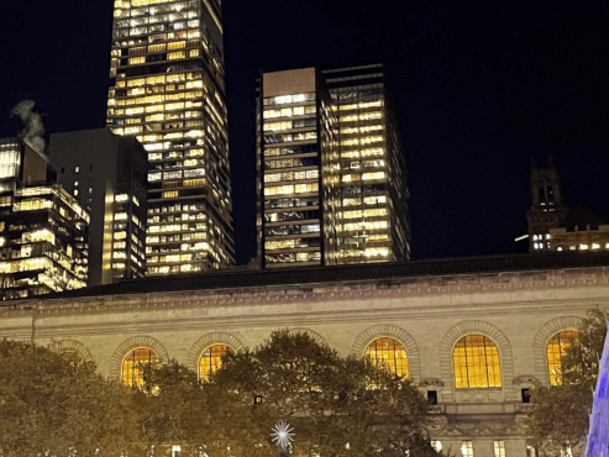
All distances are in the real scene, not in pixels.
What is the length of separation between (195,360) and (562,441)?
1167 inches

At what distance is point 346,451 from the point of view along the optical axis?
6259 cm

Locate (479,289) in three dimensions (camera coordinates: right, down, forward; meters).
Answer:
(12.37, 4.34, 77.13)

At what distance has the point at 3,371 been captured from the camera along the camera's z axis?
59.7m

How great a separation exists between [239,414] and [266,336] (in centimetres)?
1644

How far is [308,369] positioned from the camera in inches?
2628

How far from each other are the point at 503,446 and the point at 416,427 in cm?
1006

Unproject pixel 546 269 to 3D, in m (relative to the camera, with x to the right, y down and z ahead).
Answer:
(16.88, 2.86, 76.64)

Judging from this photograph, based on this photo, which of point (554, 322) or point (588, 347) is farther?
point (554, 322)

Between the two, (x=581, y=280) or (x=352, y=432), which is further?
(x=581, y=280)

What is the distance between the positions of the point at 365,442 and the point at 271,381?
7196mm

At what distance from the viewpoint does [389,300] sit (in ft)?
257

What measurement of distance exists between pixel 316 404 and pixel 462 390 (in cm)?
1445

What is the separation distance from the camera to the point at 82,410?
59.8 m

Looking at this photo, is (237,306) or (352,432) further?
(237,306)

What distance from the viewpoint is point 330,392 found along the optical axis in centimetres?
6526

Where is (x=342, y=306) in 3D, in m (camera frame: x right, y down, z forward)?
(2.68, 5.83, 78.62)

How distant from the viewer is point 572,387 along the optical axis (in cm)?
5891

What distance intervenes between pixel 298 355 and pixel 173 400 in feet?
29.8

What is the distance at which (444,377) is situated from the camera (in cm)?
7613

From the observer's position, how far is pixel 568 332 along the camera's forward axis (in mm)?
75758
